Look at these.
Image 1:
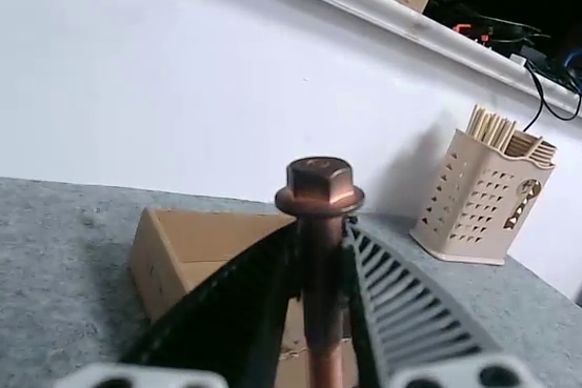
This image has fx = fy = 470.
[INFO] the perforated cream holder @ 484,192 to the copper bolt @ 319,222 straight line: 51.8 cm
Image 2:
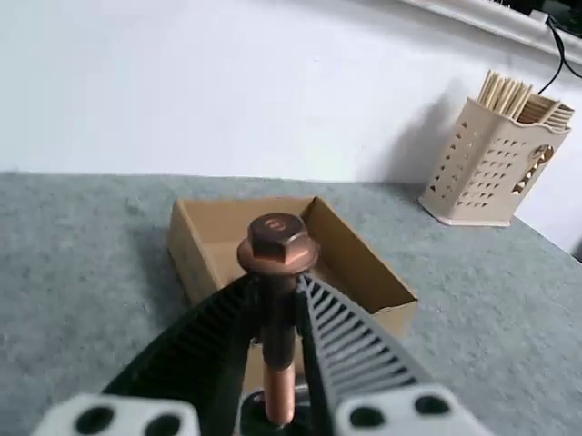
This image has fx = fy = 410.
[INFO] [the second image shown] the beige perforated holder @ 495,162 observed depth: 53.4 cm
